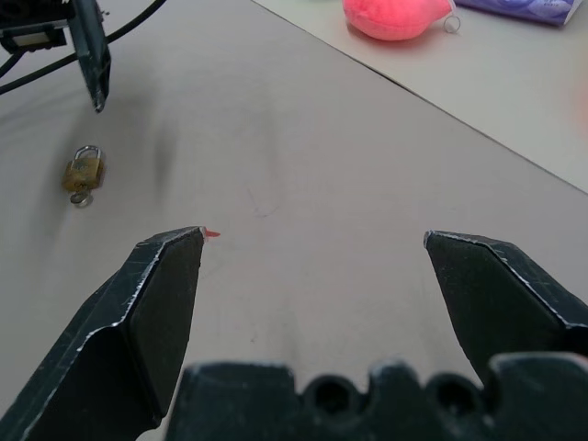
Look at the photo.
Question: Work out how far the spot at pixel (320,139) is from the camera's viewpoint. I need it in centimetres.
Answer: Approx. 29 centimetres.

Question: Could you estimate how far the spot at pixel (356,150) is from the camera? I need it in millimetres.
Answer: Approx. 279 millimetres.

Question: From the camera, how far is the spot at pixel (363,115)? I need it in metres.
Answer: Approx. 0.31 metres.

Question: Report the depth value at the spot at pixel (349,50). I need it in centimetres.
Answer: Approx. 37 centimetres.

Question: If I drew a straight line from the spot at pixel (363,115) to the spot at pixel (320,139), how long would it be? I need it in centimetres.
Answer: Approx. 5 centimetres.

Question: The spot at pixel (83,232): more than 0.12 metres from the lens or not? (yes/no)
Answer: Yes.

